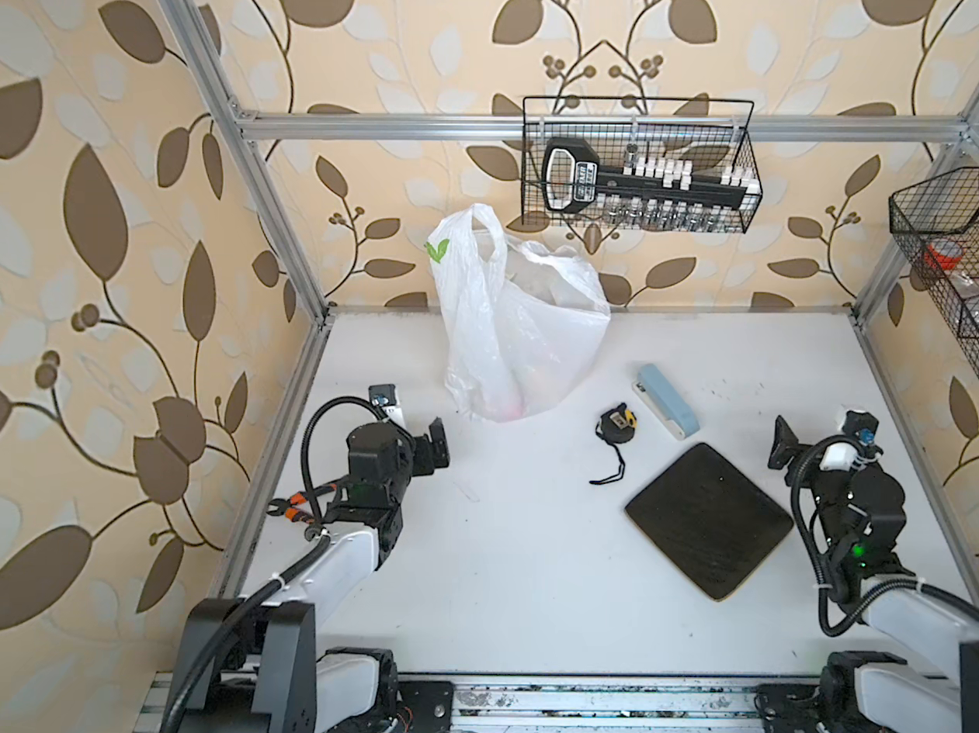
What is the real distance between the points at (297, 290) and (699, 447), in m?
0.870
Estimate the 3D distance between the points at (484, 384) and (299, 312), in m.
0.527
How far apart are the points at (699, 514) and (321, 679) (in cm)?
61.6
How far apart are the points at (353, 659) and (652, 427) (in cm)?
61.0
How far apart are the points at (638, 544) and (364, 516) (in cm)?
43.5
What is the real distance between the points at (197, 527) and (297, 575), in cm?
48.9
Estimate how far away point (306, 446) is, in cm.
76.5
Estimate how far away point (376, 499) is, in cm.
69.0
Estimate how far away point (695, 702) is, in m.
0.765
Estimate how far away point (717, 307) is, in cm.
125.7
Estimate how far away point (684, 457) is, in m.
0.983
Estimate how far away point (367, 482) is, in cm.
68.2
